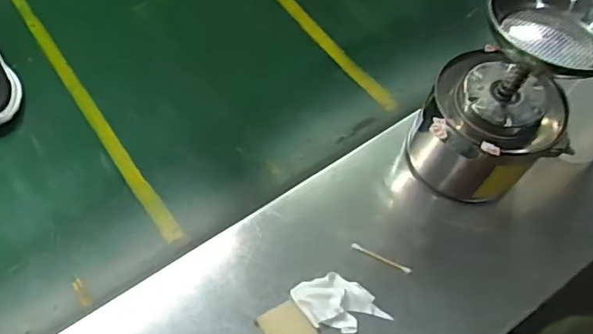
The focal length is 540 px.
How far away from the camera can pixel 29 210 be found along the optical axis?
650mm

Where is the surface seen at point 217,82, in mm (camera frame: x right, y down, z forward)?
(-121, -128, 813)

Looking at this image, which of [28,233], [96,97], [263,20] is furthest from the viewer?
[263,20]

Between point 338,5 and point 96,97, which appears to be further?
point 338,5

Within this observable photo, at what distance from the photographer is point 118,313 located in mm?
559

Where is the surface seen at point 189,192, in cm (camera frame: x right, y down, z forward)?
(-14.0, 3.3, 69.1)

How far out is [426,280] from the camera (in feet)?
2.063

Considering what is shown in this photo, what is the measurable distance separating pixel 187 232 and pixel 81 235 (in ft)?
0.434

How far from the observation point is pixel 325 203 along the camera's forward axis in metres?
0.663

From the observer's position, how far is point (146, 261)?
0.627m

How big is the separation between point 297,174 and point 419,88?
0.229 metres

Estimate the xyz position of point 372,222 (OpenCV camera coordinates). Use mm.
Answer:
(90, 66, 658)

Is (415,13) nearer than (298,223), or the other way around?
(298,223)

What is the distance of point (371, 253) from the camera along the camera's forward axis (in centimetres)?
63.3

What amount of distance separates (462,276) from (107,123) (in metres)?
0.497

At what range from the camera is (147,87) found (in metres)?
0.782

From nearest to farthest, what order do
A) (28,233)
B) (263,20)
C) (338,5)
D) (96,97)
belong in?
(28,233) → (96,97) → (263,20) → (338,5)

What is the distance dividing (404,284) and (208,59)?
445 mm

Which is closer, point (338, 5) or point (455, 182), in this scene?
point (455, 182)

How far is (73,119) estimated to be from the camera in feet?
2.392

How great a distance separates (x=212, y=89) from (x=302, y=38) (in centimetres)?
16.9

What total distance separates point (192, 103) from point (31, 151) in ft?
0.766

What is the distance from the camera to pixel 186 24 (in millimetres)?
855
